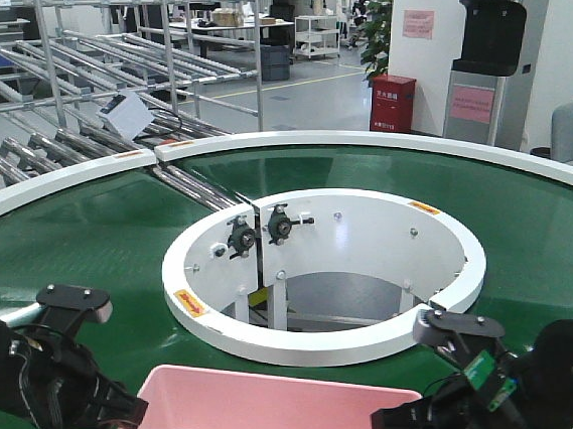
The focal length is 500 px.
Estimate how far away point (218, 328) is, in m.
0.768
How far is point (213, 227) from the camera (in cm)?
109.1
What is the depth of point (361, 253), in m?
1.302
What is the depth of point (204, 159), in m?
1.624
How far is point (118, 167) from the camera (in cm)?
148.8
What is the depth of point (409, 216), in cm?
117.7
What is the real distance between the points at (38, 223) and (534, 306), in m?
1.116
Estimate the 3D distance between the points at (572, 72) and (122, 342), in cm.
329.2
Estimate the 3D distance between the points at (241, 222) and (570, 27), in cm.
292.4
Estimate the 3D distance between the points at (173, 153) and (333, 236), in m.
0.628
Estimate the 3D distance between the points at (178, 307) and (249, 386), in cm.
28.6
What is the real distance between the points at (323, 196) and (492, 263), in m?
0.441
